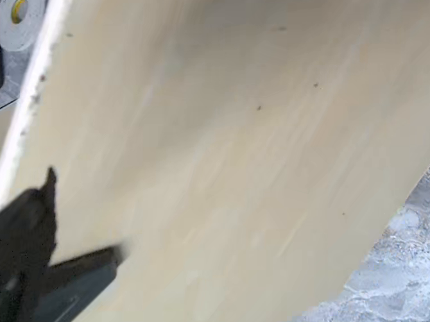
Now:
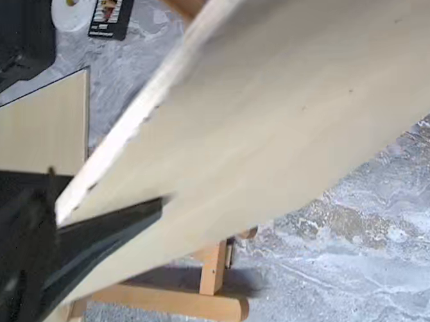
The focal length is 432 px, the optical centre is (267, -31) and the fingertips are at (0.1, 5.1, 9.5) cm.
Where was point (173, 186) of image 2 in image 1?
[122, 230]
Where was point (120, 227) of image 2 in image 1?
[60, 284]
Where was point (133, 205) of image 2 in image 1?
[75, 258]
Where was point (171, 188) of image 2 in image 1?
[119, 233]
